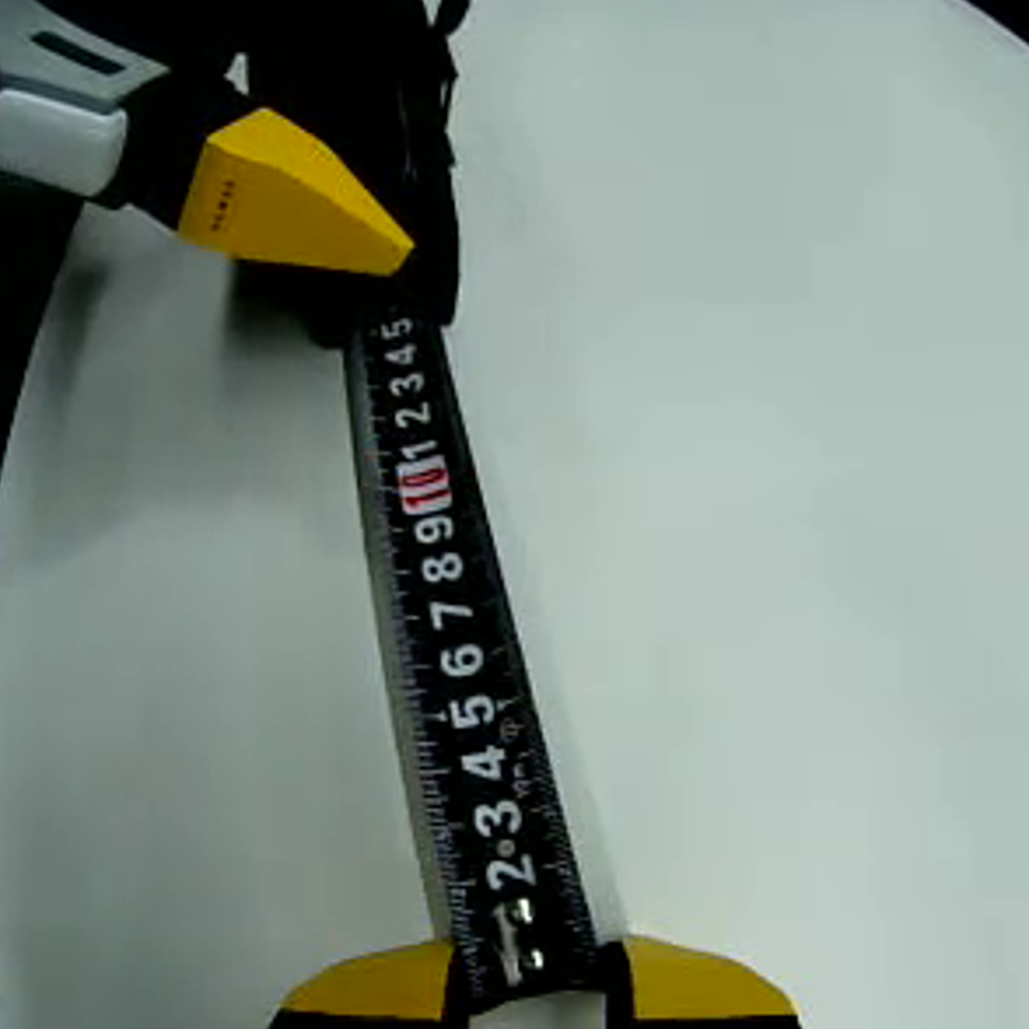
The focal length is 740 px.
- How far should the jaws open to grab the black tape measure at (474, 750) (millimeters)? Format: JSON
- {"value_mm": 24}
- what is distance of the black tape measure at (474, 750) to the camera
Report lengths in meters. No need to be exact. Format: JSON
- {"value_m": 0.12}
